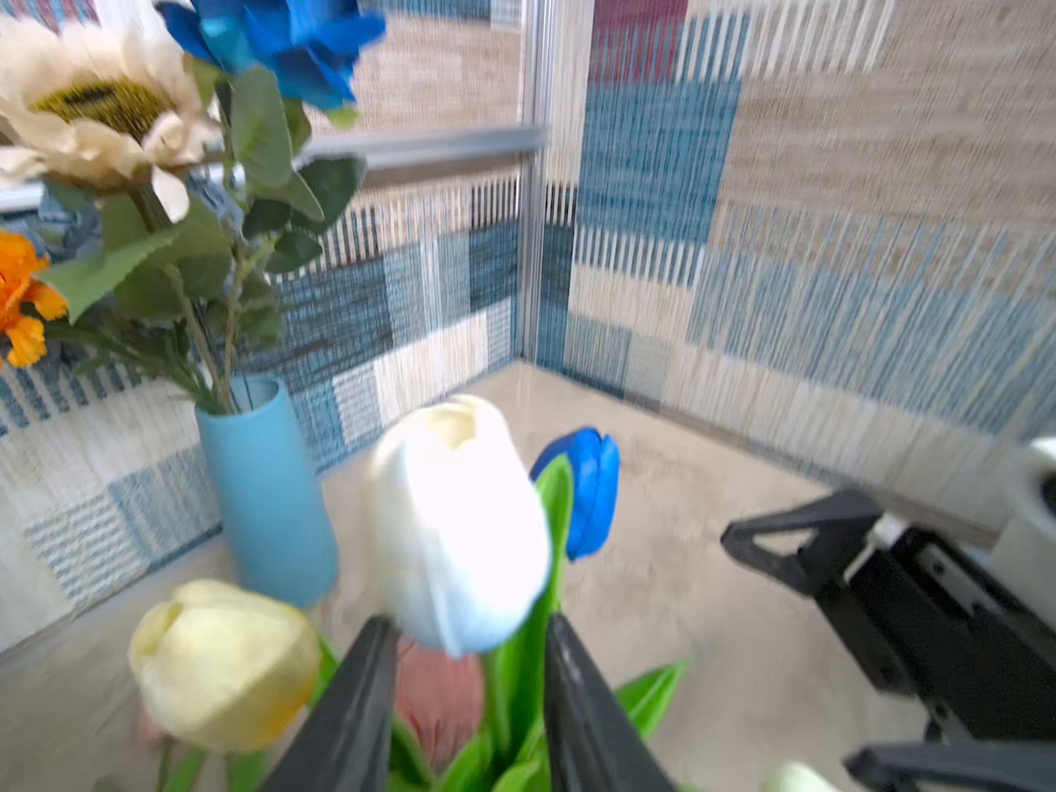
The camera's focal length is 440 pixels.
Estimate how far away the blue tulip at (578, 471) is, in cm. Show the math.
Real size ≈ 3.7 cm
Opposite edges: (562, 437), (608, 535)
Apparent size = √((608 − 562)² + (535 − 437)²) = 108 px
Depth = focal length × real size ÷ apparent size = 440 × 3.7 ÷ 108 = 15.1 cm
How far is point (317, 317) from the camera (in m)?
0.585
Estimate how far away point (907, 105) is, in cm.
45.0
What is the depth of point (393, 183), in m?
0.601
